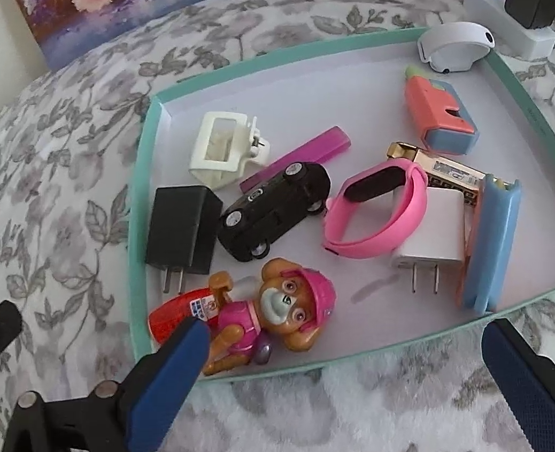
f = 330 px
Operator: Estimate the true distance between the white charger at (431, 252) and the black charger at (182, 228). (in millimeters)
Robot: roughly 145 mm
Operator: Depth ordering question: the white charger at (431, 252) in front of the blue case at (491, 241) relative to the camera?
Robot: No
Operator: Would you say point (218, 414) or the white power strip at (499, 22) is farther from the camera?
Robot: The farther one is the white power strip at (499, 22).
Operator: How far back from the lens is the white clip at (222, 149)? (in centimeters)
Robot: The white clip at (222, 149) sits about 22.1 cm away.
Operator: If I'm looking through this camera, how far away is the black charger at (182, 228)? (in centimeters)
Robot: 19.8 cm from the camera.
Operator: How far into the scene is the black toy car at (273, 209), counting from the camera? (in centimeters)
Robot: 18.8 cm or so.
